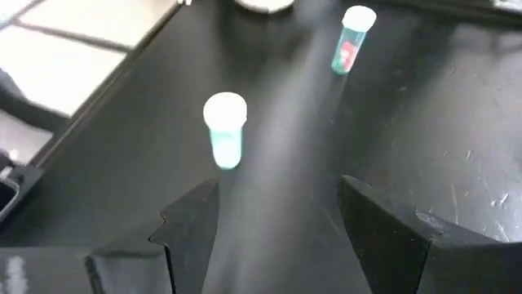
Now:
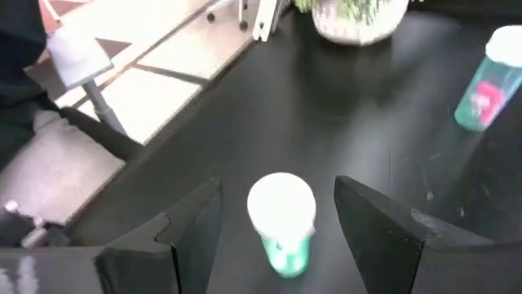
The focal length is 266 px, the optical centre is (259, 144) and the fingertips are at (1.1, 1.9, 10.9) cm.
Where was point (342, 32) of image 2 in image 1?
[254, 1]
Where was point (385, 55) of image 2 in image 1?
[288, 21]
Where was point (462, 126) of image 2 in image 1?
[336, 72]
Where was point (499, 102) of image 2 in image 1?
[354, 54]
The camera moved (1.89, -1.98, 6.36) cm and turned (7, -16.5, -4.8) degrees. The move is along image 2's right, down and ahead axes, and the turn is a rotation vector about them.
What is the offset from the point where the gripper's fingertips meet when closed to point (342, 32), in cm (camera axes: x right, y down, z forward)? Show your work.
Match in image 1: (254, 1)
Lens distortion: small
With the camera's turn undone = (254, 1) rotated by (-7, 16.5, 4.8) degrees = (341, 39)
Disparity in y = 39 - 32 = 7 px, too small to triangulate
Depth by eye ≈ 25.8 cm
Right of the camera = (x - centre x) · depth / focal length = (342 - 259) · 25.8 / 266 = 8.1 cm
Down from the camera = (y - centre y) · depth / focal length = (32 - 144) · 25.8 / 266 = -10.9 cm
From the fingertips = (right, down, depth) - fingertips = (8.1, -10.9, 25.8) - (1.1, 1.9, 10.9) = (7.0, -12.8, 14.9) cm
Between the fingers? no
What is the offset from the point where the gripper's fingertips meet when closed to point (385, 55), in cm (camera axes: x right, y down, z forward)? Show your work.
Match in image 1: (288, 21)
Lens distortion: small
With the camera's turn undone = (288, 21) rotated by (-7, 16.5, 4.8) degrees = (376, 57)
Disparity in x = 376 - 385 = -9 px, too small to triangulate
Depth by eye ≈ 24.8 cm
Right of the camera = (x - centre x) · depth / focal length = (385 - 259) · 24.8 / 266 = 11.7 cm
Down from the camera = (y - centre y) · depth / focal length = (55 - 144) · 24.8 / 266 = -8.3 cm
From the fingertips = (right, down, depth) - fingertips = (11.7, -8.3, 24.8) - (1.1, 1.9, 10.9) = (10.6, -10.2, 13.9) cm
Between the fingers? no
